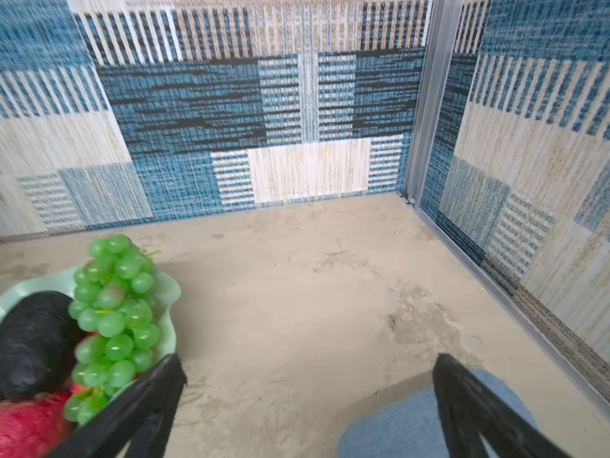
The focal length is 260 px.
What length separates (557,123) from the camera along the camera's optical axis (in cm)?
28.9

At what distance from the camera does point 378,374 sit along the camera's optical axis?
262 millimetres

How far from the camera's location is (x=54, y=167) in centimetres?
46.5

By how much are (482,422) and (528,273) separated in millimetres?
381

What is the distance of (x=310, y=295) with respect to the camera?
345 mm

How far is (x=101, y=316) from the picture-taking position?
0.701 feet

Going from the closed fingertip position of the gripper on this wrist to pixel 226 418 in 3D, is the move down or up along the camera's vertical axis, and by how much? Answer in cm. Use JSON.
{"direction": "down", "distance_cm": 11.3}

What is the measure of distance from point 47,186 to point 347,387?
0.602 m

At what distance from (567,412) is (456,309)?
0.385 ft

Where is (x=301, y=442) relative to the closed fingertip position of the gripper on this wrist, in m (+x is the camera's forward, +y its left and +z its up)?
(0.127, 0.003, -0.121)

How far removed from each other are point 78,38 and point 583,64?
64.0cm

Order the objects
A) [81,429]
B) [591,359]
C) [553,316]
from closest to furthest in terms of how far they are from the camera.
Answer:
[81,429]
[591,359]
[553,316]

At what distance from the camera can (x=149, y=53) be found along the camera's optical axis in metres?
0.404

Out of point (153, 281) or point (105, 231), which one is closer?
point (153, 281)

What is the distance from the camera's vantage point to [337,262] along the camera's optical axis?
1.287ft

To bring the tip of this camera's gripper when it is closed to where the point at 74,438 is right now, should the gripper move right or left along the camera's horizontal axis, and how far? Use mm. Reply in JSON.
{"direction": "left", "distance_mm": 54}

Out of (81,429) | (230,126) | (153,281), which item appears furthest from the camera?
(230,126)

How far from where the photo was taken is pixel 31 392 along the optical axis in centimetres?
20.2

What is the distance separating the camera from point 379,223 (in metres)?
0.470

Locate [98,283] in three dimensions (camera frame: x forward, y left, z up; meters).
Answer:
(0.227, 0.180, -0.044)

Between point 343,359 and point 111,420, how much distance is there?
0.801ft

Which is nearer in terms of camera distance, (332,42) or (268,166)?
(332,42)

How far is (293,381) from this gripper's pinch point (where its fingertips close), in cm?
19.1

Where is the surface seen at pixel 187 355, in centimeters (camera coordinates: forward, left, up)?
(28.7, 12.9, -13.0)

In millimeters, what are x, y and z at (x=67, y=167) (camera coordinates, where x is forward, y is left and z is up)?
(468, 428, 103)

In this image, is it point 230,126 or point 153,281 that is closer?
point 153,281

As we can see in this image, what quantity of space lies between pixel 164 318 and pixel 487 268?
1.520 ft
